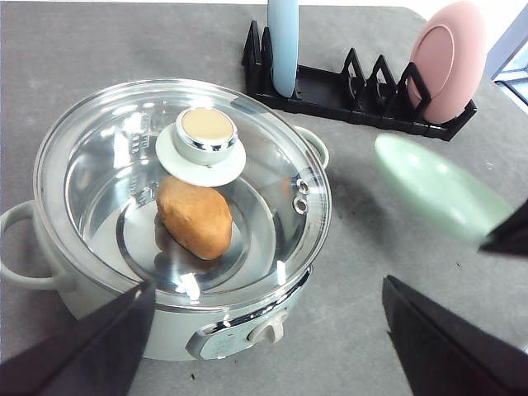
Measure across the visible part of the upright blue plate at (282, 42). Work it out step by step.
Actual size ≈ 3.8 cm
Opposite edges: (271, 49), (298, 49)
Size in the image = 298 − 271 = 27 px
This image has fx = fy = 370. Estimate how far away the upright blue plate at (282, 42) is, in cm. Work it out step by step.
Depth = focal length × actual size ÷ size in the image = 370 × 3.8 ÷ 27 = 52.1 cm
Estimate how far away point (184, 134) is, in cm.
27.3
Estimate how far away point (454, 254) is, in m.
0.551
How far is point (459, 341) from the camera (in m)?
0.085
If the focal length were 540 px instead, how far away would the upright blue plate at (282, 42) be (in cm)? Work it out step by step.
Depth = focal length × actual size ÷ size in the image = 540 × 3.8 ÷ 27 = 76.0 cm
